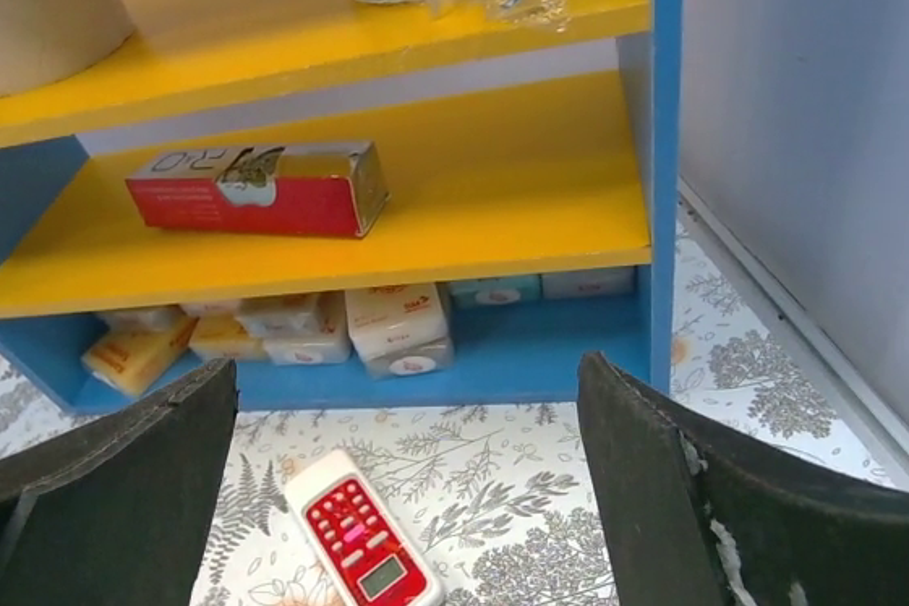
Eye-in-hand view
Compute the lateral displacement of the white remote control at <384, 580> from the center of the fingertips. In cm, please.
Left by 1.5 cm.
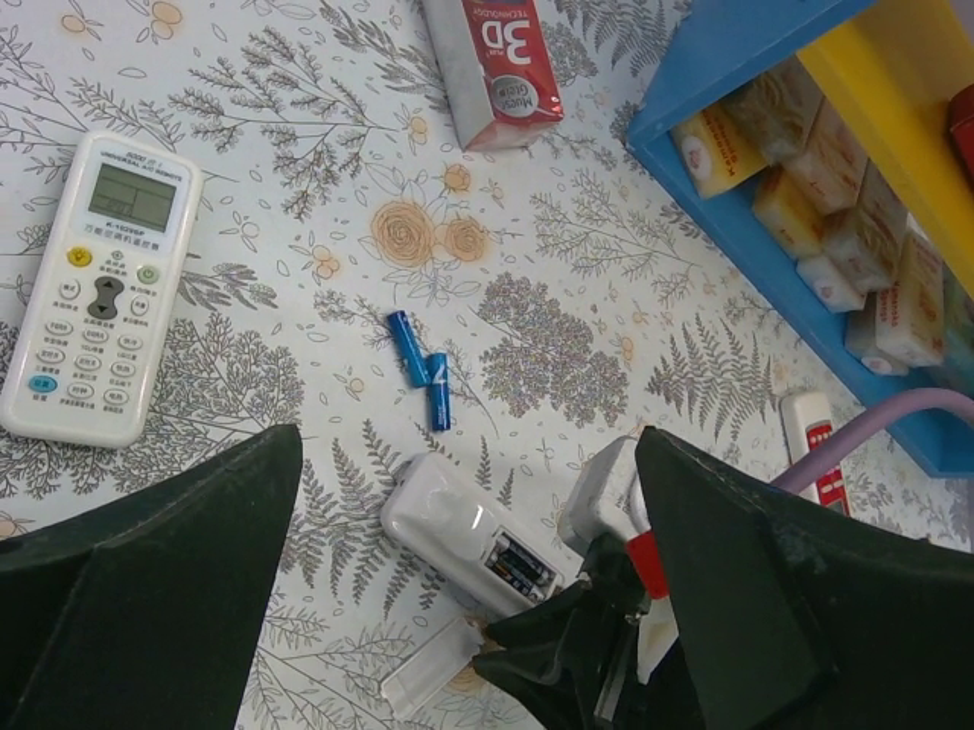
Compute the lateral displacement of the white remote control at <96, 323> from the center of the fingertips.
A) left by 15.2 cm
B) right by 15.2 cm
A)
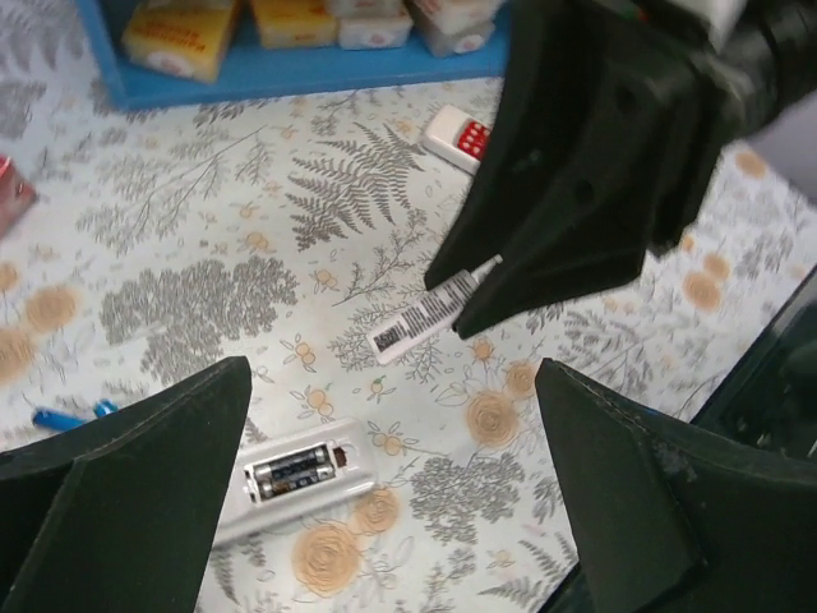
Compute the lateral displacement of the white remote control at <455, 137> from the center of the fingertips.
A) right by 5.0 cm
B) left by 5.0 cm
A)
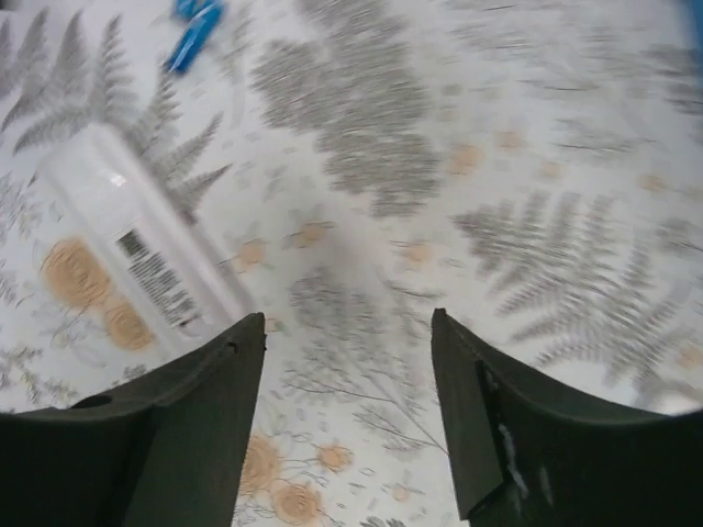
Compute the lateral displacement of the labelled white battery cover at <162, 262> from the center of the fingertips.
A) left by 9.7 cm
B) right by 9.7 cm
A)
